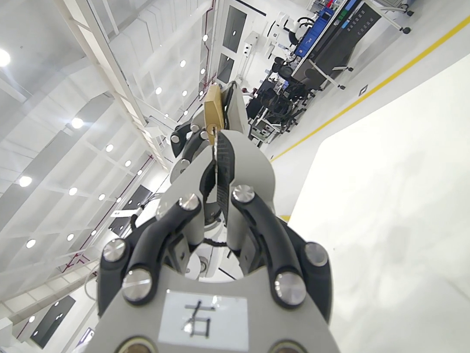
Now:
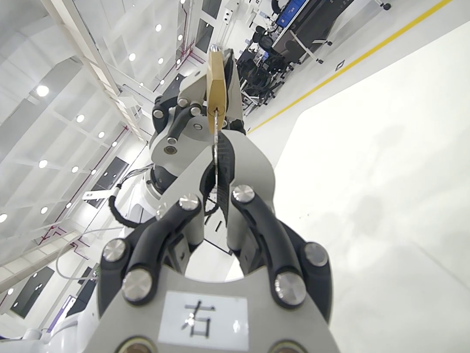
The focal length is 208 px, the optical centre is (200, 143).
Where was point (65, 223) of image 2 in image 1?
[89, 251]
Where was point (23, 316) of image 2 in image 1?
[42, 346]
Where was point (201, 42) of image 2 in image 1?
[222, 74]
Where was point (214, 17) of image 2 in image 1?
[235, 51]
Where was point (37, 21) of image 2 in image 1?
[75, 62]
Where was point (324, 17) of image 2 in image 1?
[344, 44]
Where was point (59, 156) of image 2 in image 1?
[88, 184]
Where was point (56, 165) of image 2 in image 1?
[85, 192]
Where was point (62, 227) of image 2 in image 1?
[86, 255]
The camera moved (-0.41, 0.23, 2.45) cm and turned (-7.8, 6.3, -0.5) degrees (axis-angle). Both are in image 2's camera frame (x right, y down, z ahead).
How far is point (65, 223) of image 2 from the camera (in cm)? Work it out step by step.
Same point in image 1: (89, 251)
Lens distortion: too large to triangulate
Depth by eye ≈ 663.1 cm
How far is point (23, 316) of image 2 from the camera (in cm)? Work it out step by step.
Same point in image 1: (42, 346)
Lens distortion: too large to triangulate
Depth by eye ≈ 500.7 cm
